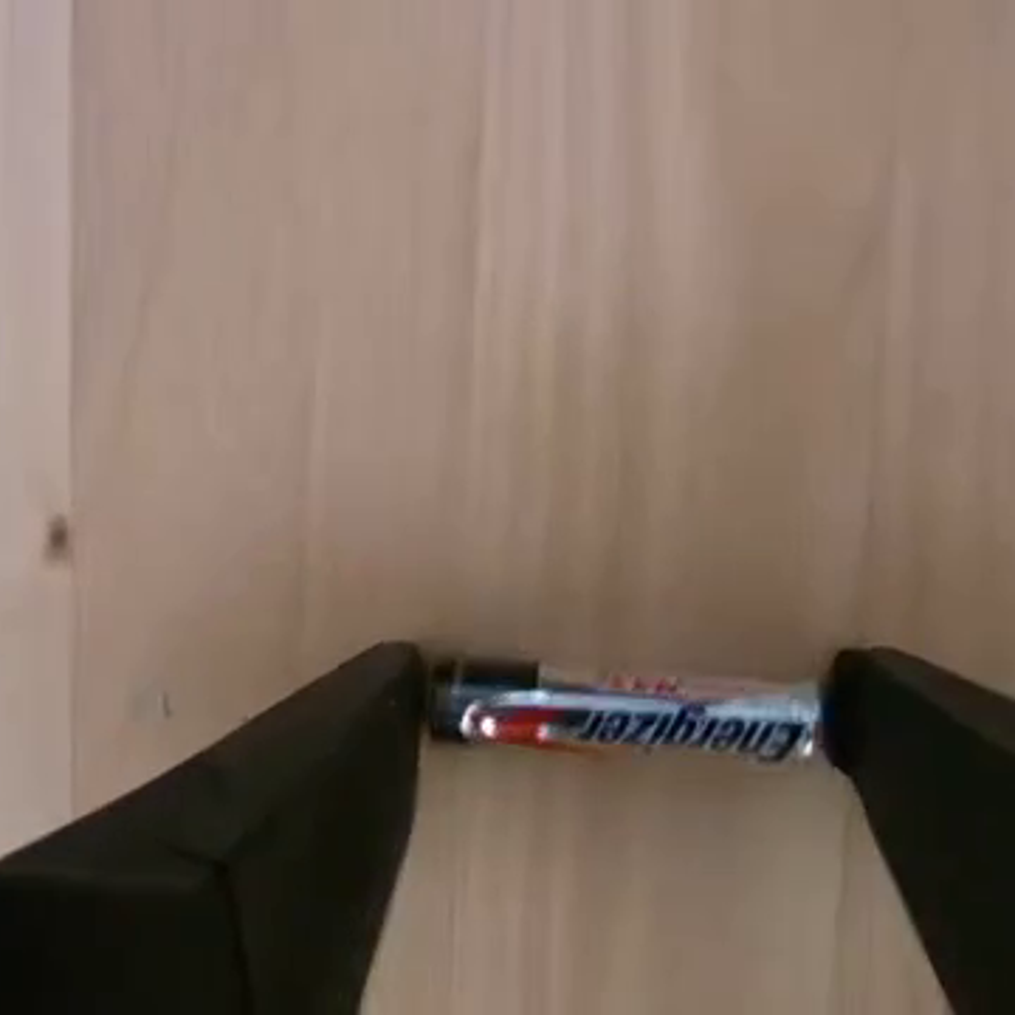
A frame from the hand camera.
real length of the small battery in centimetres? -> 4.1 centimeters
